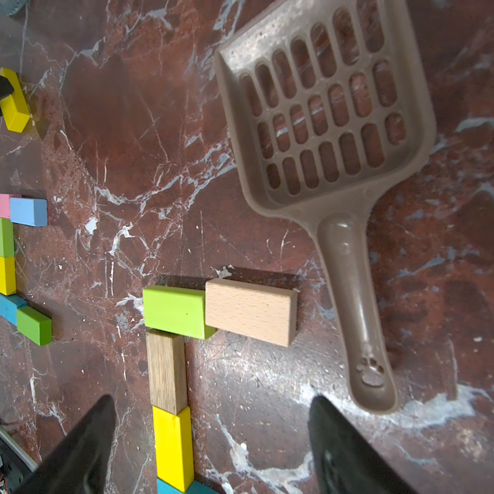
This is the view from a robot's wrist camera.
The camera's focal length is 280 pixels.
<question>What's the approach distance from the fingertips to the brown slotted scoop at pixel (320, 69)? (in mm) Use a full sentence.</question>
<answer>Along the tool axis, the brown slotted scoop at pixel (320, 69) sits beyond the tool tip by 110 millimetres.</answer>
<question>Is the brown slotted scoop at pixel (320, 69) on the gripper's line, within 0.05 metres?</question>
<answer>No.</answer>
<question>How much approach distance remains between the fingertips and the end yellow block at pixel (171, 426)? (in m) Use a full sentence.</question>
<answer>The end yellow block at pixel (171, 426) lies ahead of the gripper tips, along the gripper axis, by 0.078 metres.</answer>
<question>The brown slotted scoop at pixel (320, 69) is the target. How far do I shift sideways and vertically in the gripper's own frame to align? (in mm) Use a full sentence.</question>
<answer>To center the brown slotted scoop at pixel (320, 69) on the tool axis, the gripper moves 57 millimetres to the right and 101 millimetres up.</answer>
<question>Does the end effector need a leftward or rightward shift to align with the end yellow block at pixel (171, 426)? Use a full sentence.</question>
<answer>To line up with the end yellow block at pixel (171, 426), the gripper must shift left.</answer>
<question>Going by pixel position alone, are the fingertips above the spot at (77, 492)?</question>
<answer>Yes.</answer>
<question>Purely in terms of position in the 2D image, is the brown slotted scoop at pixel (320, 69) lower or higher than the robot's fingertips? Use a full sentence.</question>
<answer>In the 2D image, the brown slotted scoop at pixel (320, 69) appears higher than the robot's fingertips.</answer>
